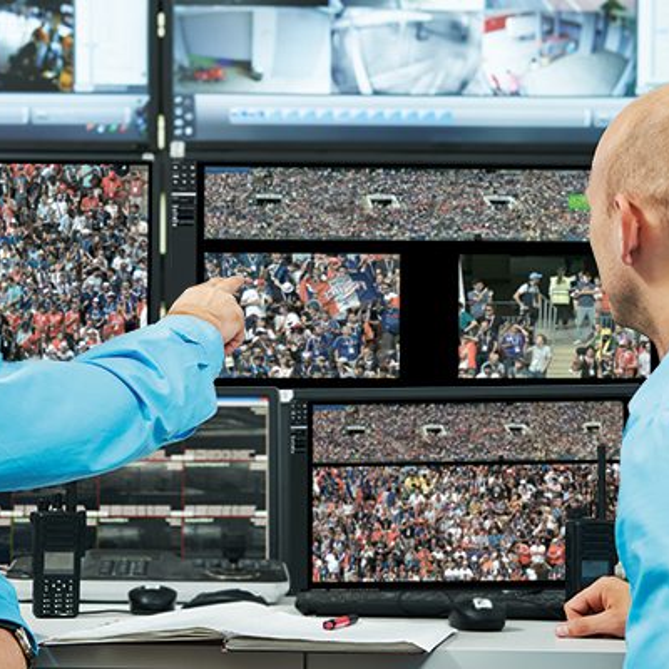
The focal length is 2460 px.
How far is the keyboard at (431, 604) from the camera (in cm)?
333.0
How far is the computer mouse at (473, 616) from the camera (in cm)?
323.6
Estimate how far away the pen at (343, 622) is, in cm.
321.8
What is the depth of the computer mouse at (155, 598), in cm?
335.9
